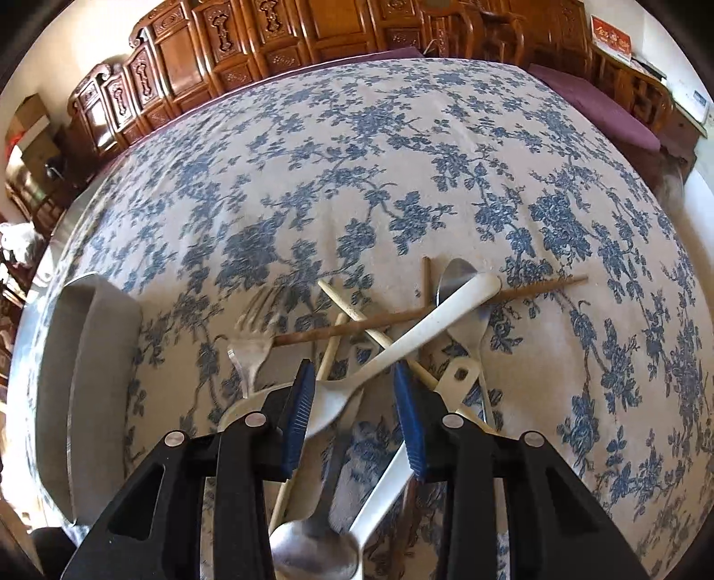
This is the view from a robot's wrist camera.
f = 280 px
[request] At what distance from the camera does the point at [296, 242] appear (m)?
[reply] 0.184 meters.
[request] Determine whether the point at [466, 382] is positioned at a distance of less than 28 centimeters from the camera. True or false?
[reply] true
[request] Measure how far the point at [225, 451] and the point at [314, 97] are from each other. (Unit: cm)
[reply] Straight line: 41.9 centimeters.
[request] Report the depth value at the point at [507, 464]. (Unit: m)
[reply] Looks like 0.061 meters.
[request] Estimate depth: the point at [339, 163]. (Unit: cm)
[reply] The depth is 21.9 centimeters.
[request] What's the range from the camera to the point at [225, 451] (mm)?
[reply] Depth: 61 millimeters.
